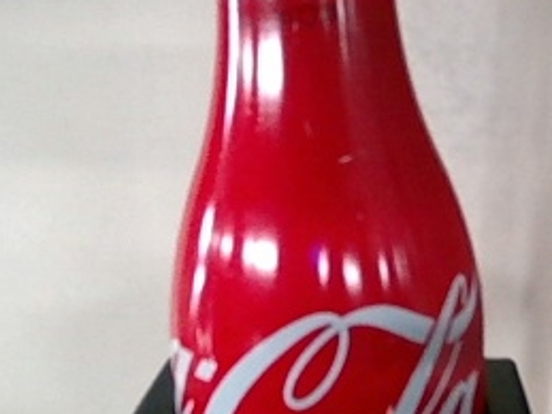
Work out whether the spot at column 188, row 116 or the spot at column 350, row 139 is the more distant one. Answer: the spot at column 188, row 116
Need depth of the spot at column 339, row 244 from the camera. Answer: 10.7 cm
Give the depth of the spot at column 209, row 37 relative to the camera. Answer: 22.3 cm
Depth to the spot at column 92, row 252, please. Answer: 25.0 cm
Tell me if the spot at column 495, row 327 is farther away than the spot at column 312, row 231. Answer: yes
In three-dimensional space, how far apart are the spot at column 92, row 252 and the spot at column 312, row 231? Answer: 15.3 cm
